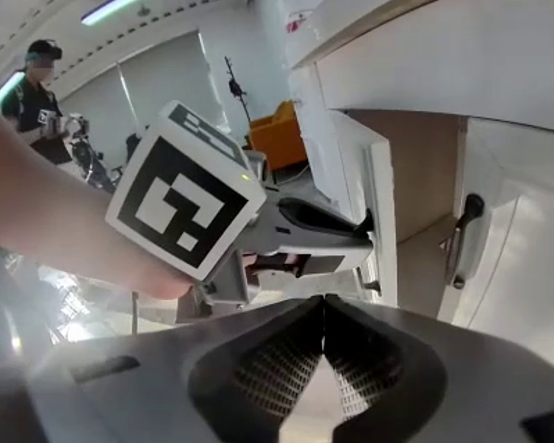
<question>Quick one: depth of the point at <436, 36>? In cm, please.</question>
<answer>Roughly 8.4 cm from the viewpoint.</answer>
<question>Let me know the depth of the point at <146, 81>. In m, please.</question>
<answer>Looks like 3.243 m.</answer>
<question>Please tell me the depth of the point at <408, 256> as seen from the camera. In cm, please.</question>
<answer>About 52.9 cm from the camera.</answer>
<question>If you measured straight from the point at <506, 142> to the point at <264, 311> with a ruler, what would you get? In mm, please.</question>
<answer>Straight line: 175 mm.</answer>
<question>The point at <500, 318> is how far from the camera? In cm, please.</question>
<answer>That's 13.3 cm.</answer>
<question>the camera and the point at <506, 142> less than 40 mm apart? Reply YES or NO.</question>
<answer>NO</answer>
